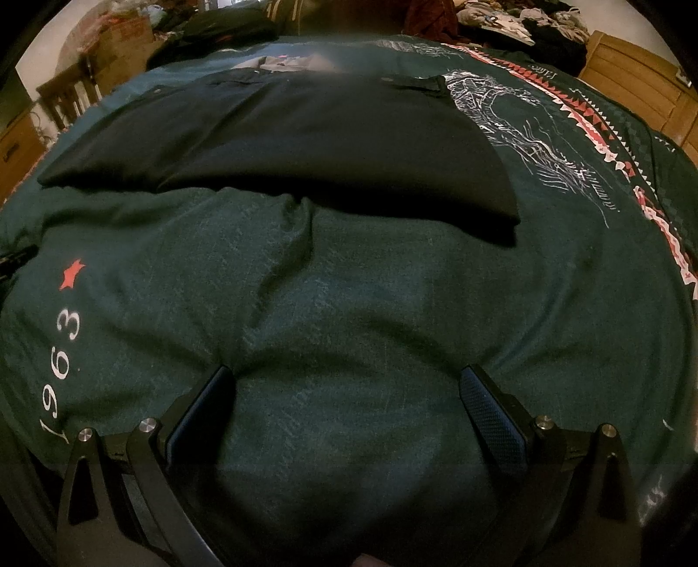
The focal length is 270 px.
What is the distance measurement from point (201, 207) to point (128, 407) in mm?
111

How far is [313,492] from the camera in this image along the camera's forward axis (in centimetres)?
7.4

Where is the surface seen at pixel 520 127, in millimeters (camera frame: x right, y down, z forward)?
(200, -190, 218)

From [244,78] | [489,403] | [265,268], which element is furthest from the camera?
[244,78]

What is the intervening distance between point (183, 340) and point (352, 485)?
0.294 feet

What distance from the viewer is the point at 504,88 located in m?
0.28

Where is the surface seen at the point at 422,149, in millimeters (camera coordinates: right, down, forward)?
(47, -88, 145)

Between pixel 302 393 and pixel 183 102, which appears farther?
pixel 183 102

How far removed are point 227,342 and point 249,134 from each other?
15.1 cm

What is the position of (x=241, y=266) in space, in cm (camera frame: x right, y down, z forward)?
(-4.9, -1.2, 11.8)

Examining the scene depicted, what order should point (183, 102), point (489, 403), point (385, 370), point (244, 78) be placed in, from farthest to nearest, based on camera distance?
point (244, 78) > point (183, 102) > point (385, 370) > point (489, 403)

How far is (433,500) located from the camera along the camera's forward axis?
0.07m

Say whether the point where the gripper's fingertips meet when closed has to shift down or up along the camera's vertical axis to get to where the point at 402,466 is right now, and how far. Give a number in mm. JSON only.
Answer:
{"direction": "down", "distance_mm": 25}

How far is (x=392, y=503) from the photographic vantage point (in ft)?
0.23

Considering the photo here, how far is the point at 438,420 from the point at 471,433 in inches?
0.61

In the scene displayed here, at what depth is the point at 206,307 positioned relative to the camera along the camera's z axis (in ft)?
0.35

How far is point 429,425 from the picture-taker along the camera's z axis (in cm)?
8.7

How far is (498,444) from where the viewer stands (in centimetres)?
6.9

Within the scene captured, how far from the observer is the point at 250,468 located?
3.04 inches

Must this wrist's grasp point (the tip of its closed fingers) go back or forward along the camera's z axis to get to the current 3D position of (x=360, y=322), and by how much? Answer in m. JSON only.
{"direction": "back", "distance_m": 0.022}

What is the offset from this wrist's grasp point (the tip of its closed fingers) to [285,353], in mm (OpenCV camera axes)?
(-25, -12, -28)

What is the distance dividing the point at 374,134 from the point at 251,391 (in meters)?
0.16

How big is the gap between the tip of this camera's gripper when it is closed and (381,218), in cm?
7.6

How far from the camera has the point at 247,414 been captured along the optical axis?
89 mm

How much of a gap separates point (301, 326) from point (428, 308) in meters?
0.05

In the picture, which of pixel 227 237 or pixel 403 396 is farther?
pixel 227 237
